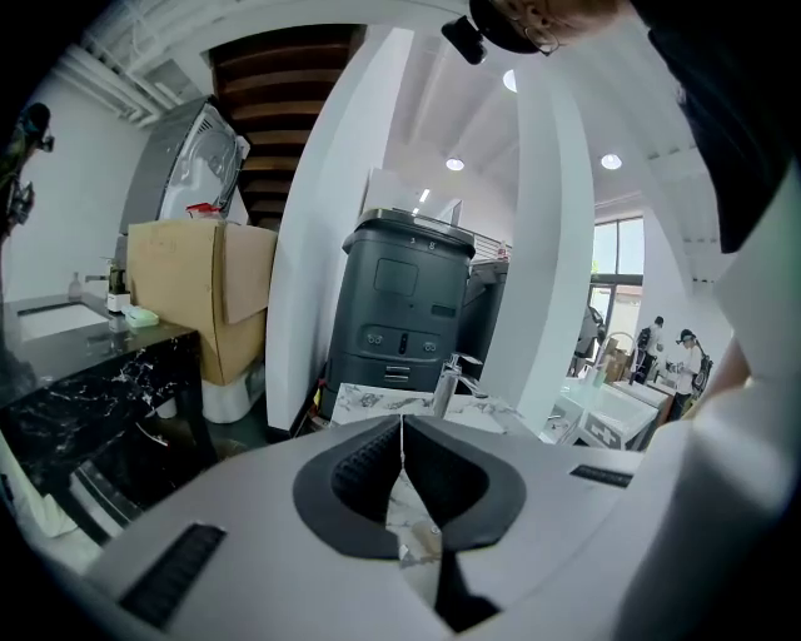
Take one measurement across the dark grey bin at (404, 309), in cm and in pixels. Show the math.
Physical size ≈ 51.5 cm
Edges: (337, 310), (458, 326)
Size in pixels = √((458 − 337)² + (326 − 310)²) = 122 px
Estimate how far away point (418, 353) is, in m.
0.768
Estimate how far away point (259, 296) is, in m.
0.517
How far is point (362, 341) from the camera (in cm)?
72.3
